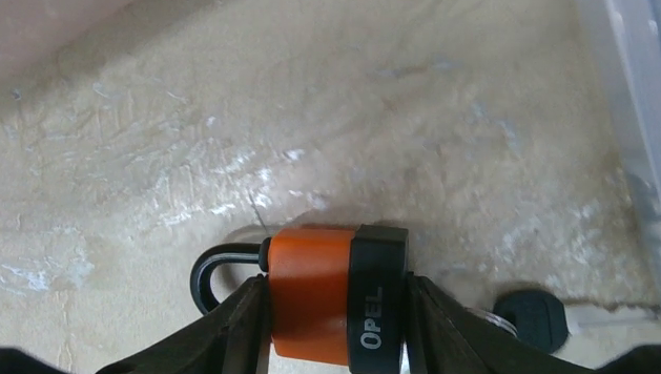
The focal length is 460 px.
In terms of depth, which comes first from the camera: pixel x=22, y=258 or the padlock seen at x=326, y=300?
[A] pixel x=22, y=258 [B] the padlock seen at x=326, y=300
[B]
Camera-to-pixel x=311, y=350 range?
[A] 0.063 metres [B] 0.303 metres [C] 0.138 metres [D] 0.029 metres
[C]
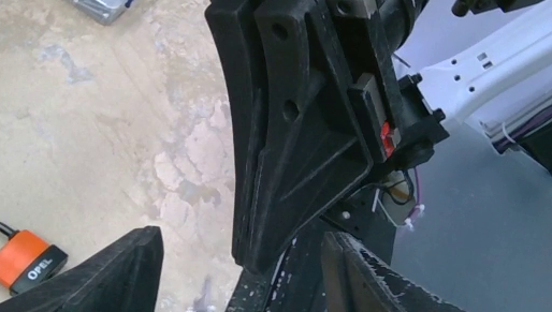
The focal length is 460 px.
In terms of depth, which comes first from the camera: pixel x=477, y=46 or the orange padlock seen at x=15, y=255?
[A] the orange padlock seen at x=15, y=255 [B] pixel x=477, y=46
[A]
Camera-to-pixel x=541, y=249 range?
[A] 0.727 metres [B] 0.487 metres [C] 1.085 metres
[A]
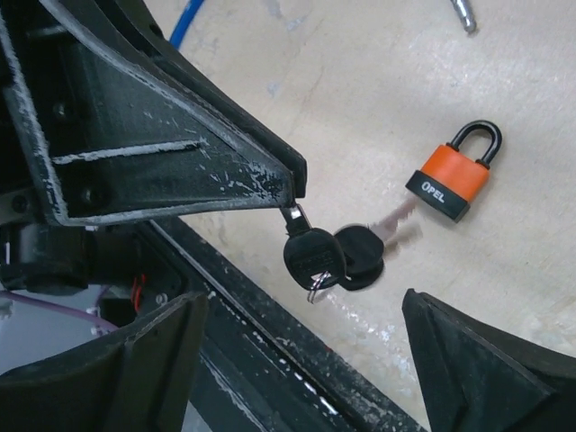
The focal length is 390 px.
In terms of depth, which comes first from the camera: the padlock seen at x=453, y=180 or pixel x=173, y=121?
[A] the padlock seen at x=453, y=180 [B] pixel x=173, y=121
[B]
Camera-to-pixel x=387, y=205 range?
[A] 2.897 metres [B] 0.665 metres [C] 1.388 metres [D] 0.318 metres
[D]
